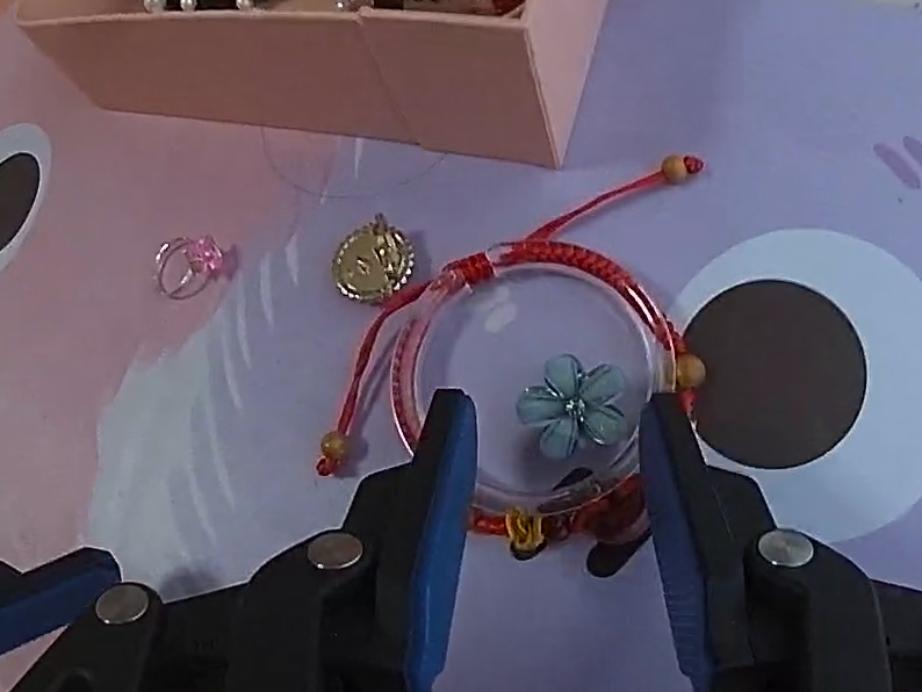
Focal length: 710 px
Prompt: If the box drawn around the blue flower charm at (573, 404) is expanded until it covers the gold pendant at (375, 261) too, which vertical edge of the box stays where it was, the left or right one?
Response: right

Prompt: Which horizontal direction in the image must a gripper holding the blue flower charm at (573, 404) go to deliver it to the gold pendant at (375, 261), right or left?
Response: left

